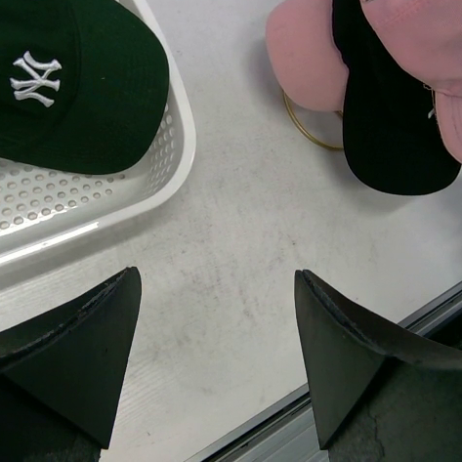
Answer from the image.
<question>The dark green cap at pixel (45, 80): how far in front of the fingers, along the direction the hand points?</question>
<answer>16.7 cm along the approach axis.</answer>
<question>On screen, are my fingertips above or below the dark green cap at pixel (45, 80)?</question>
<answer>The fingertips appear below the dark green cap at pixel (45, 80) in the photo.</answer>
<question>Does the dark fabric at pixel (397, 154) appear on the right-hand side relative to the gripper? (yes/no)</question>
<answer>Yes.</answer>
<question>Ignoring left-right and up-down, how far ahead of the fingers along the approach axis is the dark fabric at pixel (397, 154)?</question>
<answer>24.6 cm or so.</answer>
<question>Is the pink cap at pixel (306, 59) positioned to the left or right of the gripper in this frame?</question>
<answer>The pink cap at pixel (306, 59)? right.</answer>
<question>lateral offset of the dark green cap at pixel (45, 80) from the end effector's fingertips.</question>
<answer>I'd say 12.7 cm left.</answer>
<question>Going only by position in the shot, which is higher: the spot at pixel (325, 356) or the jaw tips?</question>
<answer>The jaw tips are higher in the shot.</answer>
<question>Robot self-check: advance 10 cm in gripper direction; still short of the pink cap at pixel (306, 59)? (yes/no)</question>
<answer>Yes.</answer>
